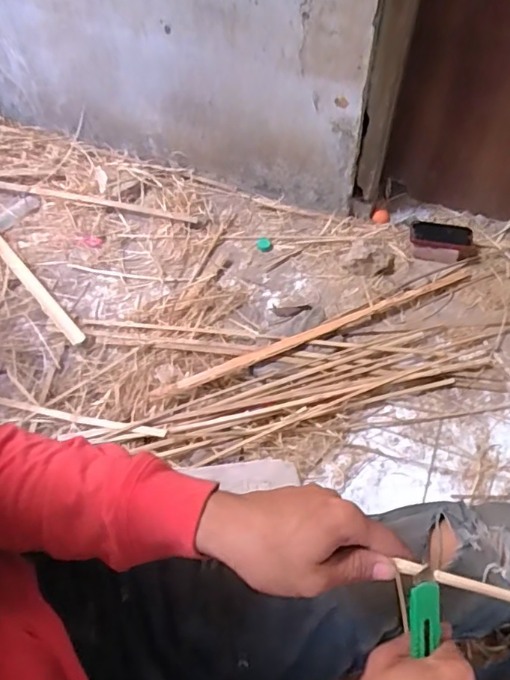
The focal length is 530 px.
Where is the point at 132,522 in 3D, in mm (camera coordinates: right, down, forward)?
(-80, 123, 369)

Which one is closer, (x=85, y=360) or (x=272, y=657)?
(x=272, y=657)

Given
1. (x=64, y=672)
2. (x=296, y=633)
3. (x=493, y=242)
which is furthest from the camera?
(x=493, y=242)

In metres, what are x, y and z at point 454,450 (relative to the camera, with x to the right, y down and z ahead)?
(0.360, 0.198, 0.918)

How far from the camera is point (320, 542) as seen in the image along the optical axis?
355 millimetres

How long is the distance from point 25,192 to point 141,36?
463 mm

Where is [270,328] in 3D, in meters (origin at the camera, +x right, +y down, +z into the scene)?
(0.036, -0.024, 1.065)

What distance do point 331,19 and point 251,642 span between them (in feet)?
3.003

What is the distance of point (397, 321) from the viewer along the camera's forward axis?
3.496 ft

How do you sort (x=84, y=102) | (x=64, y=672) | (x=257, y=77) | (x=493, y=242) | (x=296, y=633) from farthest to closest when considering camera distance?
(x=84, y=102)
(x=493, y=242)
(x=257, y=77)
(x=296, y=633)
(x=64, y=672)

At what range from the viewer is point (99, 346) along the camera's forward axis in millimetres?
1056

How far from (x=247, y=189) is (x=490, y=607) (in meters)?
1.028

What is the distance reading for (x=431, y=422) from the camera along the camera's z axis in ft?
3.120

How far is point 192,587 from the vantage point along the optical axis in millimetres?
491

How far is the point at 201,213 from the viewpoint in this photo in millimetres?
1241

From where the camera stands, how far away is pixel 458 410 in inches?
37.88

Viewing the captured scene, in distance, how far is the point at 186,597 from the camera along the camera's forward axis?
0.487 metres

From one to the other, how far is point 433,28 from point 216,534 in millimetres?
1058

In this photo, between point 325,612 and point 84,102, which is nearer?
point 325,612

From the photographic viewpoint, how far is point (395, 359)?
1.003 m

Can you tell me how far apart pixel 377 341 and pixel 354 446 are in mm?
222

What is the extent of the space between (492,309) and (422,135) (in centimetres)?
42.8

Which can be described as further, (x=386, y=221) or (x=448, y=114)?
(x=386, y=221)
